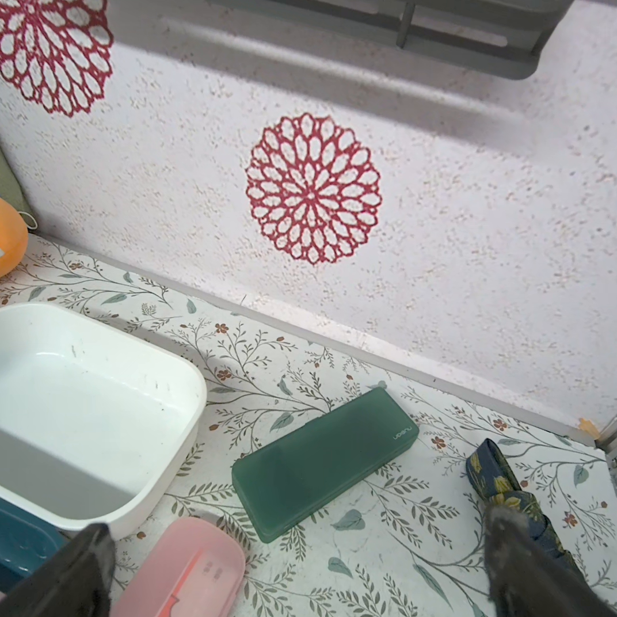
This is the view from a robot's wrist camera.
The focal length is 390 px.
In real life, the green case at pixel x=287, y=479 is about 19.6cm long.
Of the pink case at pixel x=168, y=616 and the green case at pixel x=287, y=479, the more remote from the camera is the green case.
